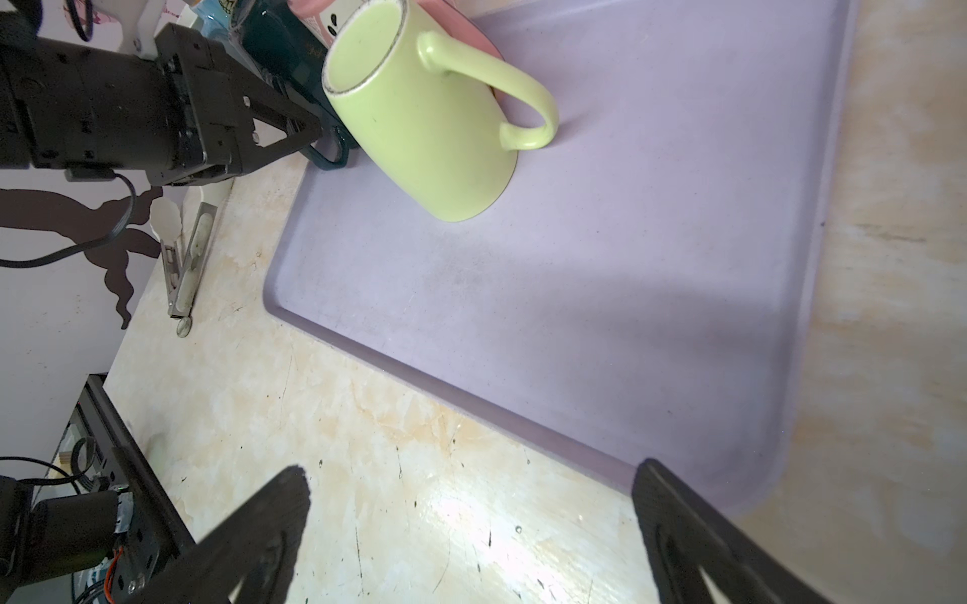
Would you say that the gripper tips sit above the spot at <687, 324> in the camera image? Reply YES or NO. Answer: NO
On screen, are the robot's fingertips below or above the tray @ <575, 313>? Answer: below
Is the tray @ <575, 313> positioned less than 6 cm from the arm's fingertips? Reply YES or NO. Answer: NO
